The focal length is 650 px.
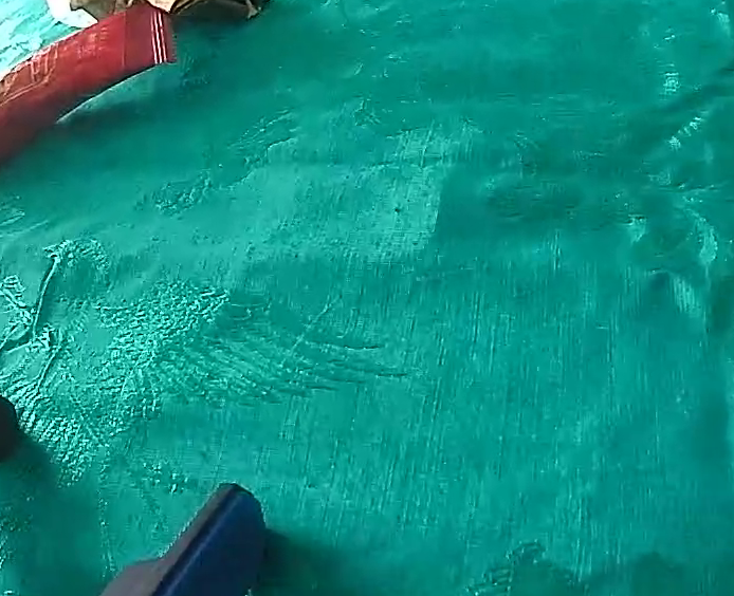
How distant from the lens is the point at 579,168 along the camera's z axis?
0.156 metres

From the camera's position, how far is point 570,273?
0.450 ft

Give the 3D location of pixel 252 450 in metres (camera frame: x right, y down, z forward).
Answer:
(-0.024, 0.030, 0.128)

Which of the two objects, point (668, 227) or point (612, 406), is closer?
point (612, 406)

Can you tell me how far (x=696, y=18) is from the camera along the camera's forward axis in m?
0.192

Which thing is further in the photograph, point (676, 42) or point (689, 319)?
point (676, 42)

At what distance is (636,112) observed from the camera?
6.51 inches

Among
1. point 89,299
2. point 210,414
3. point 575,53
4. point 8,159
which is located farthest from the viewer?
point 8,159

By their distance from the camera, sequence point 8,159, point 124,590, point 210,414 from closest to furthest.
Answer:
point 124,590 → point 210,414 → point 8,159

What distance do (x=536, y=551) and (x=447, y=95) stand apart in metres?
0.132

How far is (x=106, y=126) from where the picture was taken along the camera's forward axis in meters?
0.217

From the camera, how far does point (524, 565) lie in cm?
10.3

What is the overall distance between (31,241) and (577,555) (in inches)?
7.02

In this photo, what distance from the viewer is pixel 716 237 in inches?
5.29

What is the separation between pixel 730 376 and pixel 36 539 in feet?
0.500

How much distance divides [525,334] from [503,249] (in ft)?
0.077

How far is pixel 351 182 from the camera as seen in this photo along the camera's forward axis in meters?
0.170

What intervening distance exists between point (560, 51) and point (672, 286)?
0.322 ft

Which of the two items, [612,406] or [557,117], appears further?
[557,117]

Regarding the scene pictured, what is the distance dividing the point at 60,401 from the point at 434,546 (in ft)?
0.319

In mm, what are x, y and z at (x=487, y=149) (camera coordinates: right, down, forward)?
(31, -39, 167)

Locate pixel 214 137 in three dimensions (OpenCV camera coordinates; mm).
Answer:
(-49, -49, 196)

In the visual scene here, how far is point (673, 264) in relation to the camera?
13.2cm
